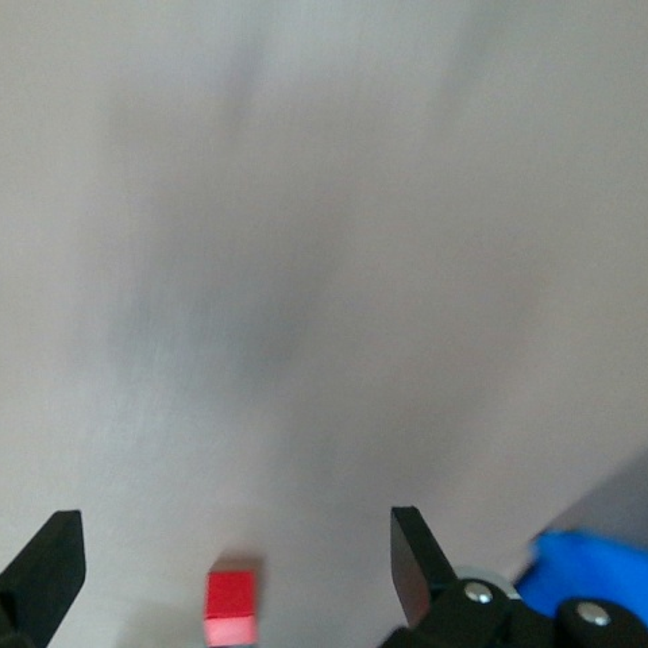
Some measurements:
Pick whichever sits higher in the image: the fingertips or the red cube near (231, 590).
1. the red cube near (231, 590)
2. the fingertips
2
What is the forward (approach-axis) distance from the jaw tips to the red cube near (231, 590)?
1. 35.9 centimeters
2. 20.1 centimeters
2
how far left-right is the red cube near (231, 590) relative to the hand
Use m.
0.017 meters to the left
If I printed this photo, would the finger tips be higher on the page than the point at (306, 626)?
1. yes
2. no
1
